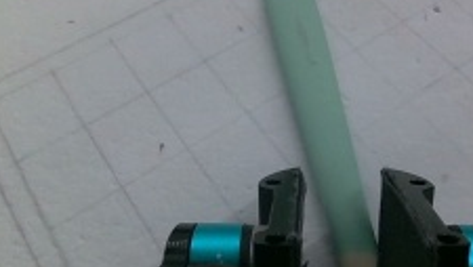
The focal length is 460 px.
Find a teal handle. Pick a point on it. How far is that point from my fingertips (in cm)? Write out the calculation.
Where the fingertips would meet: pixel (340, 212), depth ~ 11.2 cm
Teal handle: pixel (291, 5), depth ~ 14.4 cm
Ahead = object depth - fingertip depth = 14.4 - 11.2 = 3.2 cm
Right of the fingertips ~ -1.2 cm
Down from the fingertips ~ -6.4 cm
Straight-line distance = sqrt(ahead**2 + right**2 + down**2) = sqrt(3.2**2 + (-1.2)**2 + (-6.4)**2) = 7.3 cm
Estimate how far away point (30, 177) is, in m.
0.12
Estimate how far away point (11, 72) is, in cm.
13.6
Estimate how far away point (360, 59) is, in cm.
13.8
